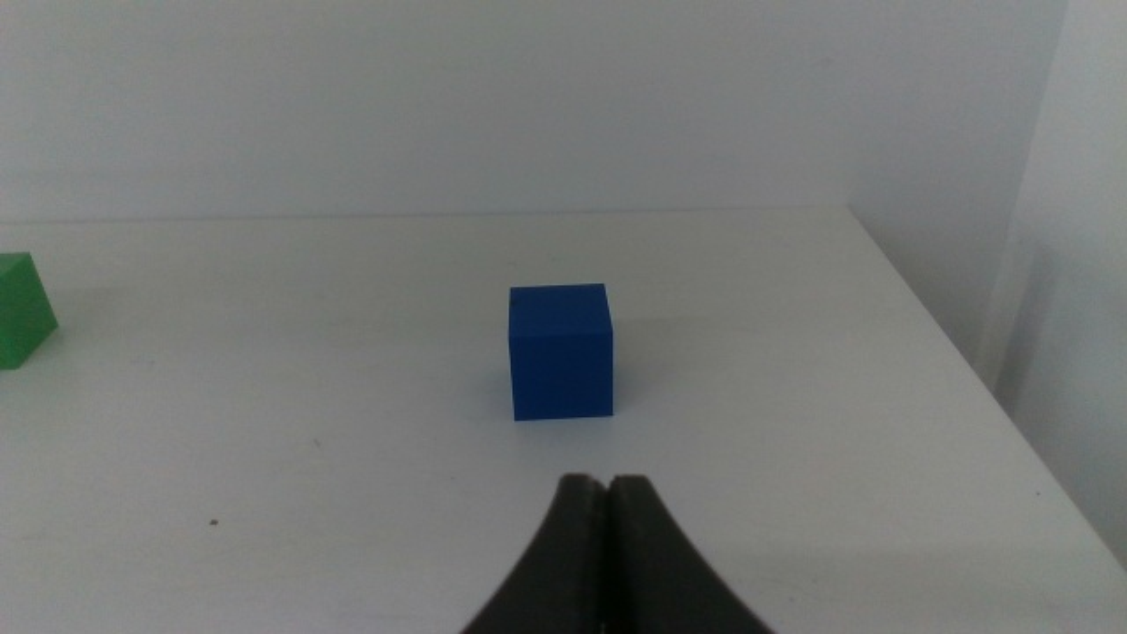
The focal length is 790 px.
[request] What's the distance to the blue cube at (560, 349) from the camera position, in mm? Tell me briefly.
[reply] Measured from the camera, the blue cube at (560, 349) is 382 millimetres away.
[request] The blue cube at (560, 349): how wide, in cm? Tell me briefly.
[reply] The blue cube at (560, 349) is roughly 4.9 centimetres across.
